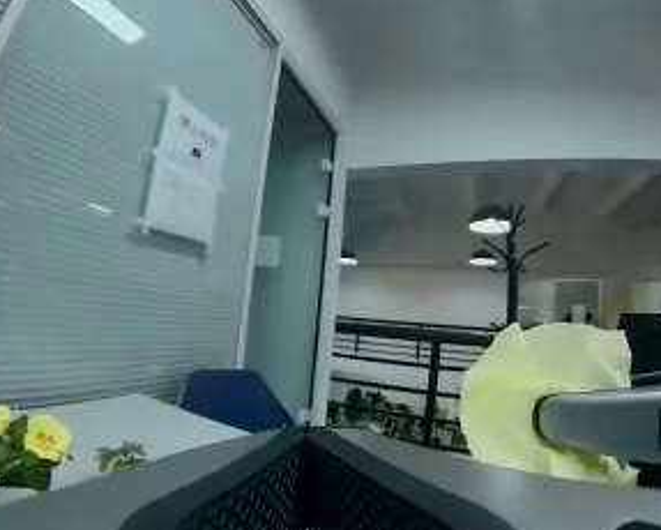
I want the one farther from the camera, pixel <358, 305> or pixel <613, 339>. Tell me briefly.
Pixel <358, 305>.
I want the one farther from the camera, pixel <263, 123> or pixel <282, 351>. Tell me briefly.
Pixel <282, 351>.
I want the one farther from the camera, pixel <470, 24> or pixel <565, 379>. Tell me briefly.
Pixel <470, 24>.
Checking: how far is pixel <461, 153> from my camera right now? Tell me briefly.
Looks like 2.34 meters.
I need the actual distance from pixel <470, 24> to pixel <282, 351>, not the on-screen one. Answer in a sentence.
I'd say 2.68 meters.
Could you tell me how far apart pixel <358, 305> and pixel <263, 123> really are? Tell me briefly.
Looks like 2.60 meters.
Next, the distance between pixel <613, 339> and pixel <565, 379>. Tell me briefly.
Around 0.04 meters, point to point.
